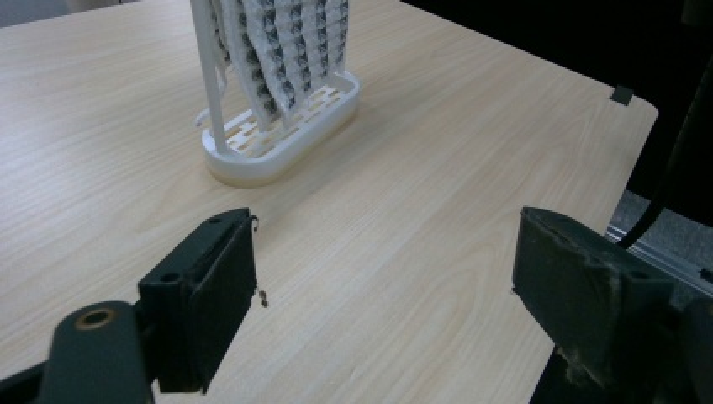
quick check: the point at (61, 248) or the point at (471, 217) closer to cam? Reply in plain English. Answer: When the point at (61, 248) and the point at (471, 217) are compared by distance to the camera, the closer is the point at (61, 248).
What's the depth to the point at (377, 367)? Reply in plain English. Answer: The point at (377, 367) appears at a camera distance of 19.6 centimetres.
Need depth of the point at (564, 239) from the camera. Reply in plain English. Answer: The z-distance from the camera to the point at (564, 239) is 7.8 centimetres.
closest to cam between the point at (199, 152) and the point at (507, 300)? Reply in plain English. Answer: When the point at (199, 152) and the point at (507, 300) are compared by distance to the camera, the closer is the point at (507, 300).
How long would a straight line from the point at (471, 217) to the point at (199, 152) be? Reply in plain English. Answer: The estimated distance from the point at (199, 152) to the point at (471, 217) is 22.2 centimetres.
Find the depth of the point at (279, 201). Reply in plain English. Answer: Measured from the camera, the point at (279, 201) is 26.9 centimetres away.
